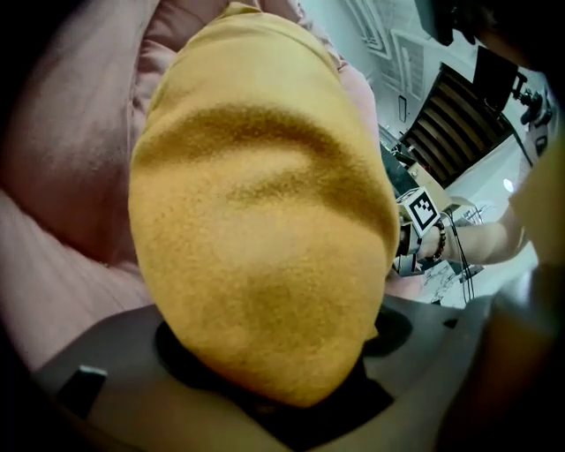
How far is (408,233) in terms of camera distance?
0.669ft

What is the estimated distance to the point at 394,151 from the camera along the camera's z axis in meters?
1.169

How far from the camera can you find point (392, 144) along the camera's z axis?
113.5cm
